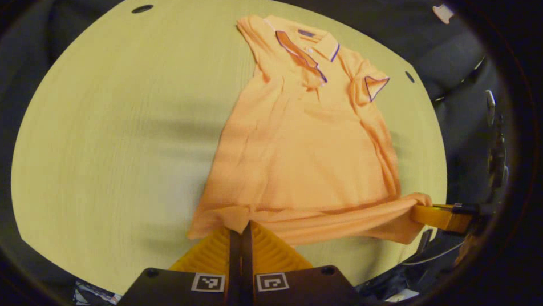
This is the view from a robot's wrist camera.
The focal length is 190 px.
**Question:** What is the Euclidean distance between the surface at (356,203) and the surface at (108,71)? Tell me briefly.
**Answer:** Approximately 0.459 m.

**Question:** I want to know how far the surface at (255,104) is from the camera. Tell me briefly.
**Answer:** That's 0.228 m.

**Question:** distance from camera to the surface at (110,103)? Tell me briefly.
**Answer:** Its depth is about 0.172 m.

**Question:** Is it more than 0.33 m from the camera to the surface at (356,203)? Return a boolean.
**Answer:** False

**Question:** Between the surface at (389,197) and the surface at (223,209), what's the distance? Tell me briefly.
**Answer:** Around 0.273 m, point to point.

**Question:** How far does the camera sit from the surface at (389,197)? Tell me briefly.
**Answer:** The depth is 0.261 m.

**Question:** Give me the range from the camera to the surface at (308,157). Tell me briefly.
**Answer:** 0.234 m or so.

